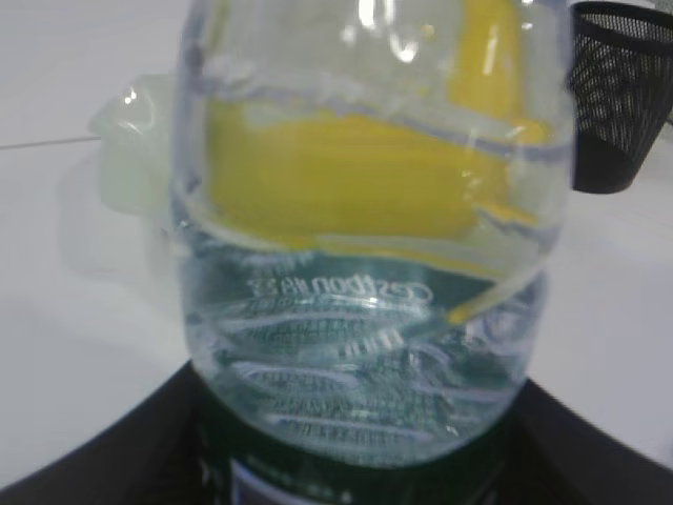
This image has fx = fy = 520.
Distance between the spot at 606,102 and the spot at 571,459 please
I need it in cm. Round it. A string stretched from the spot at 606,102 to the spot at 571,459 would measure 30 centimeters.
Need depth of the spot at 170,442 from the camera. I need it in cm. Round it. The picture puts the spot at 170,442 at a depth of 8 centimeters.
What's the camera depth reading for the spot at 141,352? I need it in cm. Round it. The spot at 141,352 is at a depth of 21 centimeters.
the spot at 571,459 further than 6 centimeters from cam Yes.
